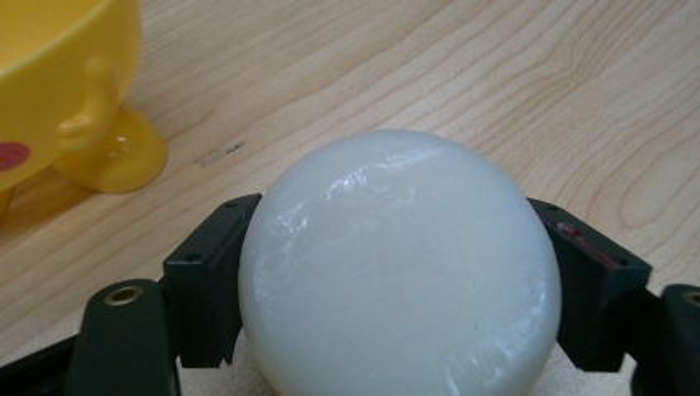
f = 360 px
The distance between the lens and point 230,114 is 13.9 centimeters.
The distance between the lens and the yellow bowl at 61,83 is 8.1 centimeters.
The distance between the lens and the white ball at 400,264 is 6.7 centimeters.
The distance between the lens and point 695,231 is 11.6 centimeters.
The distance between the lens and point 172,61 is 15.2 centimeters.
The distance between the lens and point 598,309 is 6.7 centimeters.
